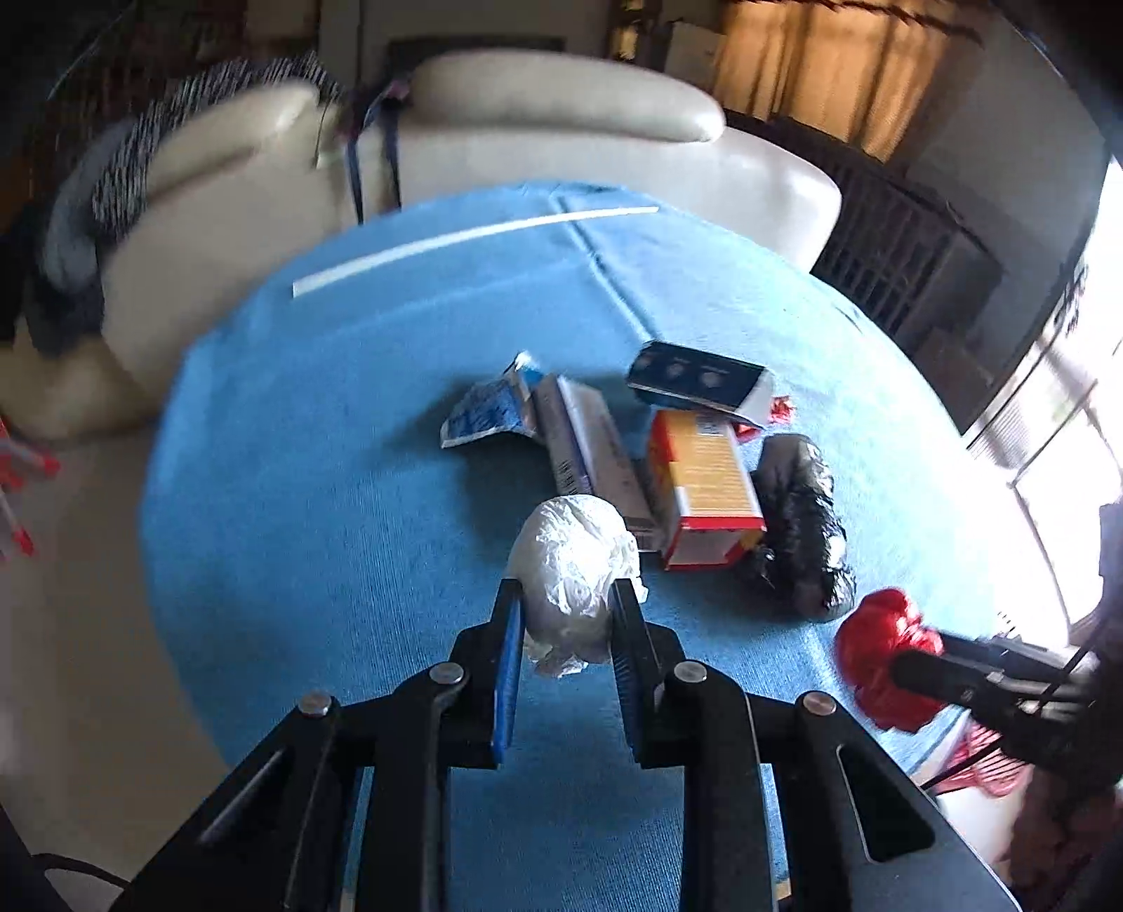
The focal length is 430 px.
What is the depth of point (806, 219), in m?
0.66
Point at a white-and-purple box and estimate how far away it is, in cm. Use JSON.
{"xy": [594, 449], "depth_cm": 24.7}
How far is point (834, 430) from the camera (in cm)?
33.4
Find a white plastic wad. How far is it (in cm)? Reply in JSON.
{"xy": [573, 574], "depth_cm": 11.7}
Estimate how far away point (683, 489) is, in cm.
21.1
